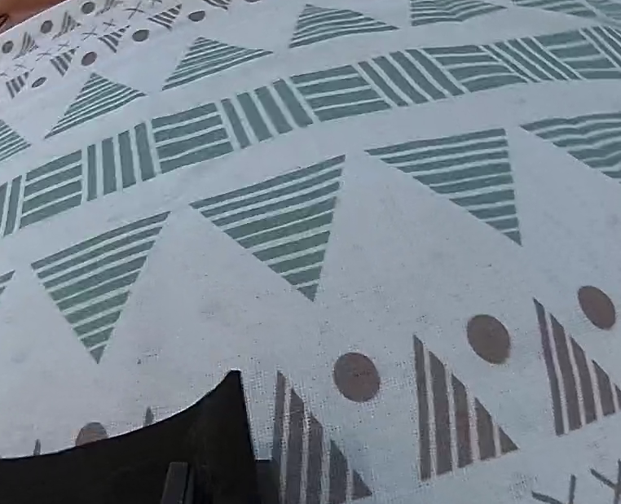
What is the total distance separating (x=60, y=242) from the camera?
0.727 ft

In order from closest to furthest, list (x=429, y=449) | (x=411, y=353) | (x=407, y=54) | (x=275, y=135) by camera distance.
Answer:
(x=429, y=449), (x=411, y=353), (x=275, y=135), (x=407, y=54)

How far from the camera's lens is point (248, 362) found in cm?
16.3

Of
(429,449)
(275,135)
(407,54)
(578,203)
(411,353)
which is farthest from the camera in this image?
(407,54)

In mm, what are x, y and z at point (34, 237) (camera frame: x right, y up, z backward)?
(-138, 12, -228)

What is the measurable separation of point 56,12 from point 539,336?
51.8cm

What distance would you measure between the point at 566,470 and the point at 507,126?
0.16 meters

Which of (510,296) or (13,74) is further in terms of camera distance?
(13,74)

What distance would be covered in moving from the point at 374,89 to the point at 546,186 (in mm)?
104

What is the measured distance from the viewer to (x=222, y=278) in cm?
18.9

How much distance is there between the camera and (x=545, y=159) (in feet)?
0.70

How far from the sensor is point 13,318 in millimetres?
194

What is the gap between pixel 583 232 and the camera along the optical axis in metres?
0.18

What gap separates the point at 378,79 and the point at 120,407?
0.695 ft

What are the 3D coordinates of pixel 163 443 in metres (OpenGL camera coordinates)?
(-0.045, -0.059, -0.143)

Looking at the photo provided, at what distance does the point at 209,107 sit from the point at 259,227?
0.10 meters

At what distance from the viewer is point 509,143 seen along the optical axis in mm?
222

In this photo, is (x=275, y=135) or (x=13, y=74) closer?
(x=275, y=135)

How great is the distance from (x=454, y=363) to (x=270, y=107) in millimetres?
167

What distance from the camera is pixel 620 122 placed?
0.747 ft

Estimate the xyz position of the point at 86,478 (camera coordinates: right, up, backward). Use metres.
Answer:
(-0.071, -0.071, -0.137)

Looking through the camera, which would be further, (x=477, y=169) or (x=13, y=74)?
(x=13, y=74)

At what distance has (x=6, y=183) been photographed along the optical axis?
266 millimetres
